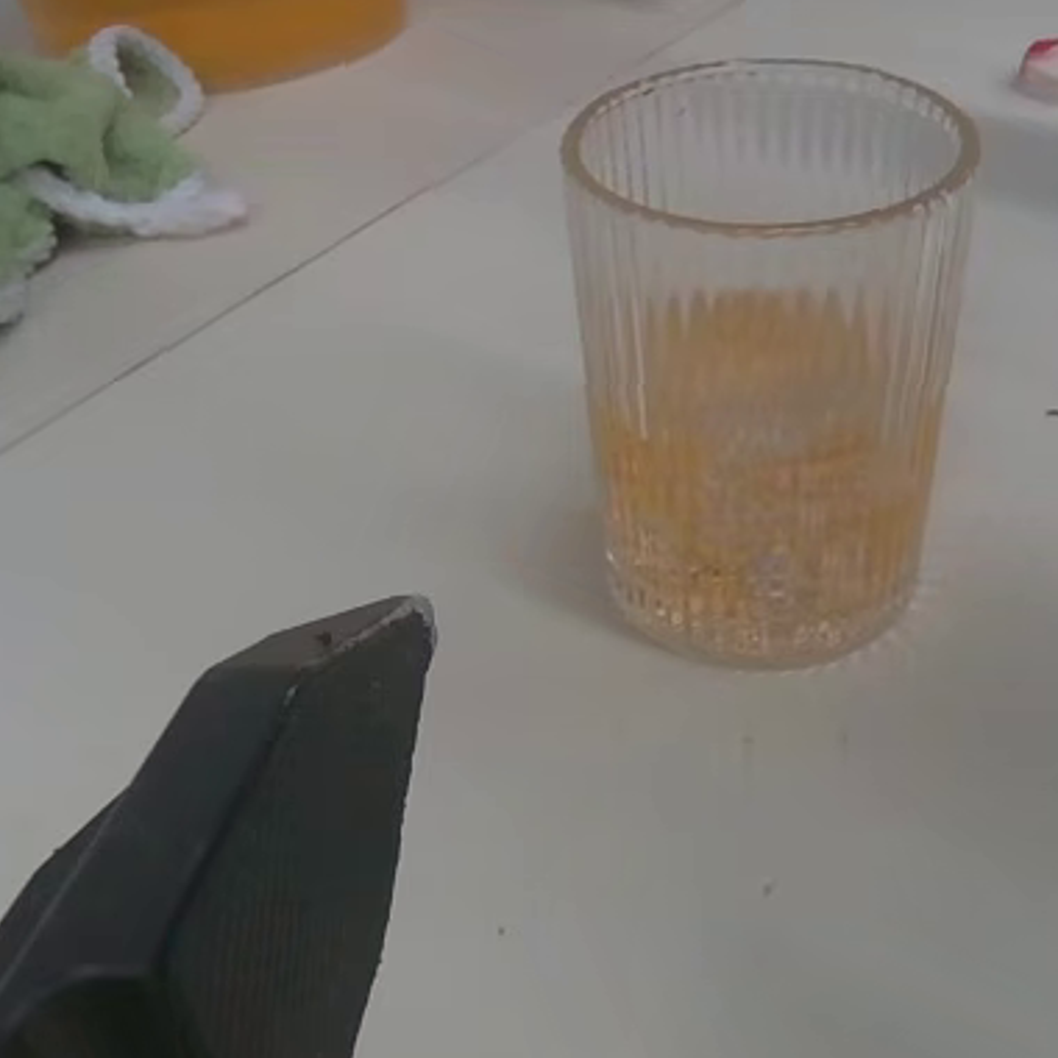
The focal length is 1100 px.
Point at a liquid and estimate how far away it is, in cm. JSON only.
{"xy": [767, 460], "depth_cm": 18.7}
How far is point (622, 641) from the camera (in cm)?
21.4
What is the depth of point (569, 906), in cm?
17.1
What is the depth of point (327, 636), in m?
0.086
